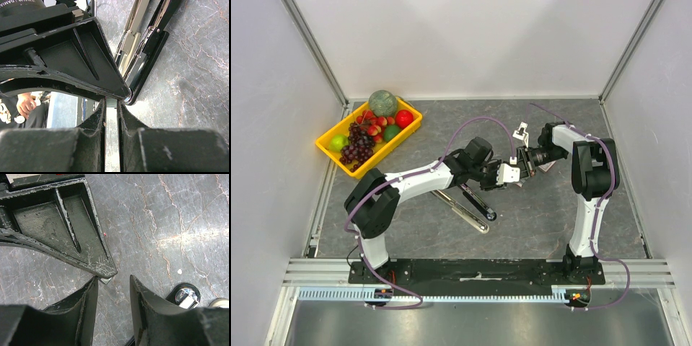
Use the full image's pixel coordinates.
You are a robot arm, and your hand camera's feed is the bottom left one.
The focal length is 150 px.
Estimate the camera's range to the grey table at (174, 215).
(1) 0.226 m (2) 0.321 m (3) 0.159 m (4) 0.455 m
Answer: (1) 0.226 m
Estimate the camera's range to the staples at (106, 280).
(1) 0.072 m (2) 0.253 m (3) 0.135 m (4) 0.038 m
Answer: (3) 0.135 m
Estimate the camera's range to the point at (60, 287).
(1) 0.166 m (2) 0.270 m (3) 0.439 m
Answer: (2) 0.270 m
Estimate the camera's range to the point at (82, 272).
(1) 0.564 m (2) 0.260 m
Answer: (2) 0.260 m
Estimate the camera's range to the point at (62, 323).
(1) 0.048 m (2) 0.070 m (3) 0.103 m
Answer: (1) 0.048 m
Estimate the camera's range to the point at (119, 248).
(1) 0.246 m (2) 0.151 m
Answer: (1) 0.246 m
